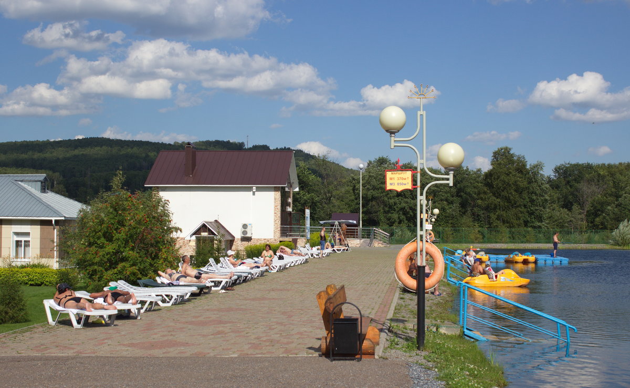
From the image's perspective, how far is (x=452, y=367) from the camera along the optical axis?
756 cm

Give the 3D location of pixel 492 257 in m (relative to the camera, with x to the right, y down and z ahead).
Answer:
(11.46, 4.11, 37.53)

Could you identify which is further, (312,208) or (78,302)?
(312,208)

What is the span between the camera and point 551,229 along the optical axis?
59.8 metres

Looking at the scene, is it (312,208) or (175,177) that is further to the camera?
(312,208)

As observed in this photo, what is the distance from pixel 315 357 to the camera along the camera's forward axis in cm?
780

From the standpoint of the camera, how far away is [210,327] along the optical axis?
1023 centimetres

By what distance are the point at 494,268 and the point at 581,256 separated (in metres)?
12.6

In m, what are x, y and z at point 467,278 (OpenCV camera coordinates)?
(5.70, 3.14, 21.70)

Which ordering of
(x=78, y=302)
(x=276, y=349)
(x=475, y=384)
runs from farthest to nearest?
(x=78, y=302) > (x=276, y=349) > (x=475, y=384)

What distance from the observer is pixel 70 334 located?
9.76 metres

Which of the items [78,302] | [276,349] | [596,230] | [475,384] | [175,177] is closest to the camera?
[475,384]

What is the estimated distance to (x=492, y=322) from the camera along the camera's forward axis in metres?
13.3

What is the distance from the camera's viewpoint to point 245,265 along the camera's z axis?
20.3 meters

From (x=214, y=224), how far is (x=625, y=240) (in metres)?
37.6

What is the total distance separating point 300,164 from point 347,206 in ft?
36.7

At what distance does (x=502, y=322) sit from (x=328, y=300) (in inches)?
288

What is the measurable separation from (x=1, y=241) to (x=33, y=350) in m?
21.4

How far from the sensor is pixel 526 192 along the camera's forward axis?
6681cm

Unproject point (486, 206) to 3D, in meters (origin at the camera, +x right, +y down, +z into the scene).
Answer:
(20.07, 1.41, 67.75)

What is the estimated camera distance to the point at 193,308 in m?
12.6

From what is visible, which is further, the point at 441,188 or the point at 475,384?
the point at 441,188

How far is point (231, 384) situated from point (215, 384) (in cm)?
18
